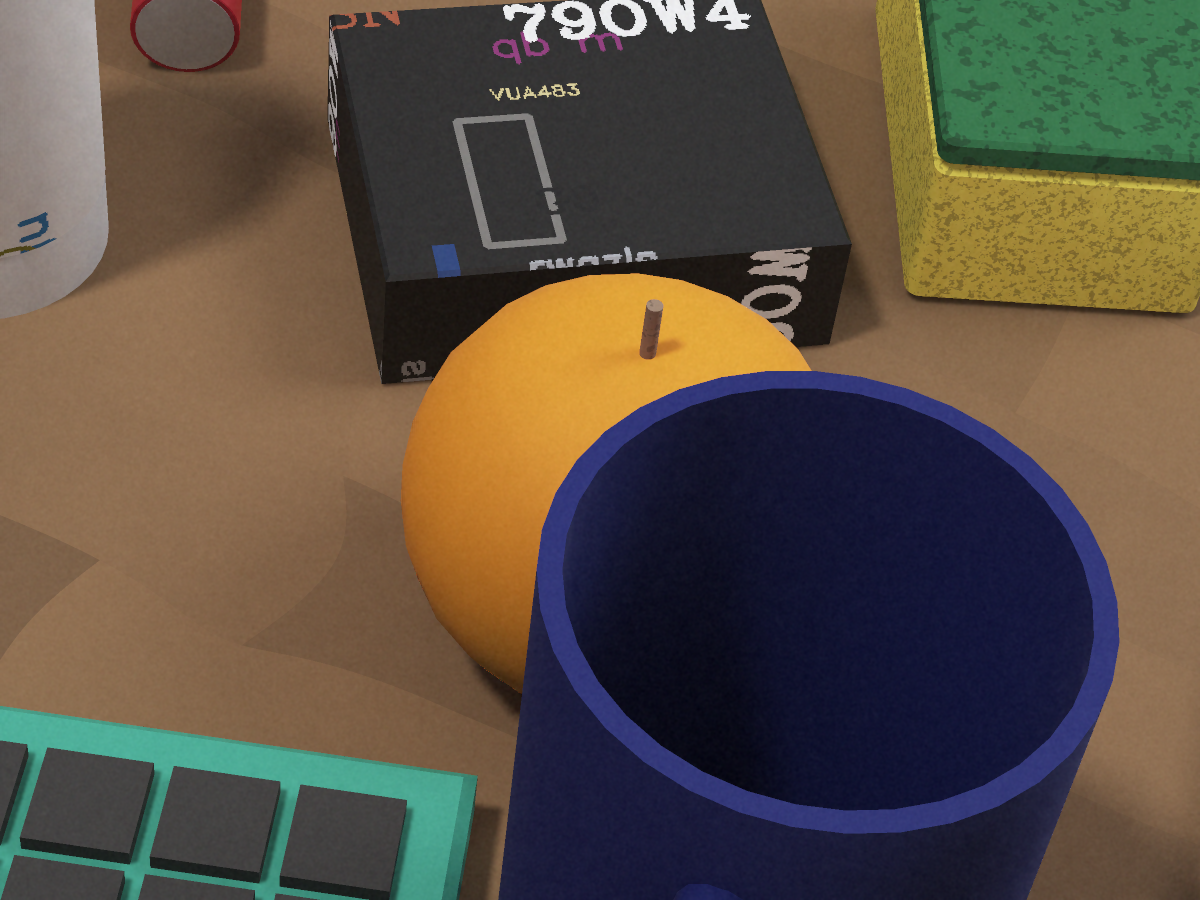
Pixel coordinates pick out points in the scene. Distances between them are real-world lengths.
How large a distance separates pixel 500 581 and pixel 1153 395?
154 mm

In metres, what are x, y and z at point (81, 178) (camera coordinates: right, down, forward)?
(-0.090, -0.047, 0.467)

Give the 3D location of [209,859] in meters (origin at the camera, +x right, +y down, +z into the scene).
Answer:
(-0.056, 0.059, 0.387)

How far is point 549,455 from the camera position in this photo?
388mm

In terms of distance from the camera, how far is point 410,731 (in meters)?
0.426

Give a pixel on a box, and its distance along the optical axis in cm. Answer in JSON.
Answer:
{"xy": [574, 164], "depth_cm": 47.6}

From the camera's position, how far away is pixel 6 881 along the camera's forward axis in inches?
15.03

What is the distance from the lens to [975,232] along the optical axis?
48.6cm

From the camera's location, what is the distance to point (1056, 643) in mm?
330

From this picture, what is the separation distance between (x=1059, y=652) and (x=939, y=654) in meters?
0.033

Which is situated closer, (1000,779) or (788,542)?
(1000,779)

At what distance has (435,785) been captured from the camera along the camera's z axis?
403 millimetres

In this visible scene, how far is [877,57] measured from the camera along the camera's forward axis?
1.790 ft

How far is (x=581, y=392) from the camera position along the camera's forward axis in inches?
15.39

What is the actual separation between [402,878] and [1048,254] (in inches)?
7.01

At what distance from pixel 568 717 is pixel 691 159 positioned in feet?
0.638

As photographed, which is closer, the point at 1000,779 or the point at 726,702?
the point at 1000,779
